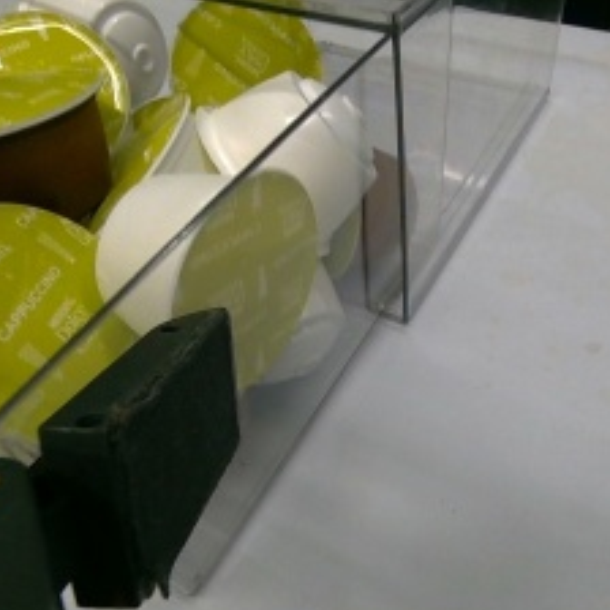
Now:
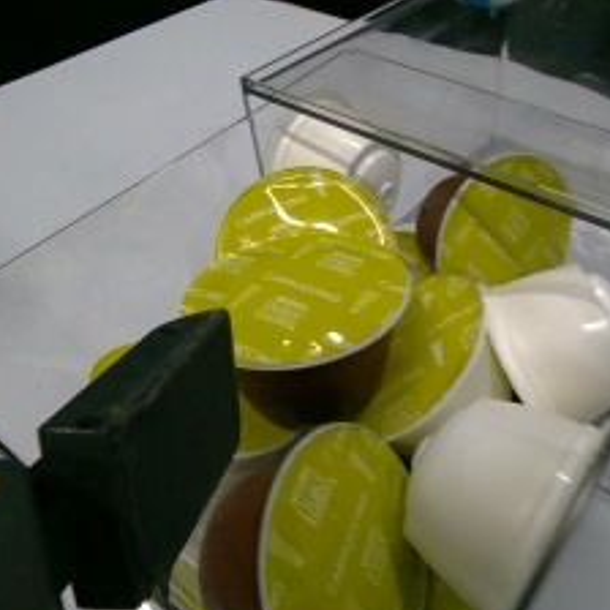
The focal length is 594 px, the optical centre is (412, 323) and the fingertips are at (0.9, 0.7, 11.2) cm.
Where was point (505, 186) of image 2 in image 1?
out of view
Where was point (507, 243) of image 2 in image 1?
[247, 77]
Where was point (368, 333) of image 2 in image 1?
[40, 115]
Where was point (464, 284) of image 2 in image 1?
[180, 99]
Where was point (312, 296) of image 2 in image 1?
out of view
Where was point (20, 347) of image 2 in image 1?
out of view
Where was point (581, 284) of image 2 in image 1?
[287, 82]
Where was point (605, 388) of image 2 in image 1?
[328, 179]
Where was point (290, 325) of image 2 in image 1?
out of view
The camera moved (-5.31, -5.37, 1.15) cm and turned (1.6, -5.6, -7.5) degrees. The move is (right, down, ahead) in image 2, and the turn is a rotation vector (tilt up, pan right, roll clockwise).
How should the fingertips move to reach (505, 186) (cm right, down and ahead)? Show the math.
Same point in image 1: out of view, so can't triangulate
Depth by eye: about 15.2 cm
Right of the camera = (x - centre x) * depth / focal length = (505 - 412) * 15.2 / 594 = 2.4 cm
Down from the camera = (y - centre y) * depth / focal length = (186 - 323) * 15.2 / 594 = -3.5 cm
From the fingertips = (right, down, depth) - fingertips = (2.4, -3.5, 15.2) - (0.9, 0.7, 11.2) = (1.5, -4.2, 4.0) cm
Would closing now pinch that exact spot? no
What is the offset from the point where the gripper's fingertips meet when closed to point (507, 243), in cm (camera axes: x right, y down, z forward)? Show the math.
Same point in image 1: (247, 77)
Lens distortion: small
With the camera's turn undone = (247, 77) rotated by (-1.6, 5.6, 7.5) degrees = (341, 86)
Disparity in x = 341 - 507 = -166 px
Pixels from centre = 341 - 412 = -71 px
Depth = (focal length * move right - pixels from centre * move ahead) / disparity = (594 * (-5.31) - (-71) * 1.15) / (-166) = (-3154.14 - (-81.65)) / (-166) = -3072.49 / (-166) = 18.5 cm
Right of the camera = (x - centre x) * depth / focal length = (507 - 412) * 18.5 / 594 = 3.0 cm
Down from the camera = (y - centre y) * depth / focal length = (243 - 323) * 18.5 / 594 = -2.5 cm
From the fingertips = (right, down, depth) - fingertips = (3.0, -2.5, 18.5) - (0.9, 0.7, 11.2) = (2.1, -3.2, 7.3) cm
Would closing now pinch that exact spot? no
